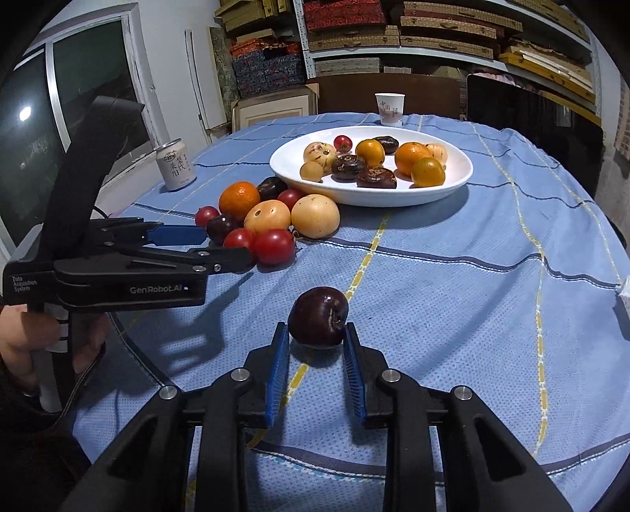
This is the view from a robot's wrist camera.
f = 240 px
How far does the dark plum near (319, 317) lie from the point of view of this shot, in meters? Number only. 0.113
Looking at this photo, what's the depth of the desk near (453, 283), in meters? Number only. 0.154
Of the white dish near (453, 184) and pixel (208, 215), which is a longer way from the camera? pixel (208, 215)
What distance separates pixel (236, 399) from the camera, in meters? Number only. 0.066
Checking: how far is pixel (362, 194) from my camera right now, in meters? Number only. 0.193
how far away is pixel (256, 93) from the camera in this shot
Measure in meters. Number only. 1.366
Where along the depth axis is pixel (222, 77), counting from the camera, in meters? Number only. 1.223
